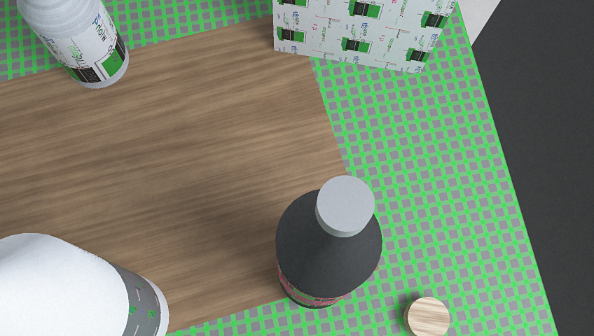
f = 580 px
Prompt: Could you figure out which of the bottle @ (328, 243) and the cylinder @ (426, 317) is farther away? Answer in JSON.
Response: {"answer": "cylinder"}

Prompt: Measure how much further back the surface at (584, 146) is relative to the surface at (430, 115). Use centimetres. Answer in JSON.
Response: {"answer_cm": 11.7}

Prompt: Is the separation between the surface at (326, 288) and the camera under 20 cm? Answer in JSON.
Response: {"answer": false}

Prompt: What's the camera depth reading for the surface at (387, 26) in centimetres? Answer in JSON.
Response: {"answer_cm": 56.9}

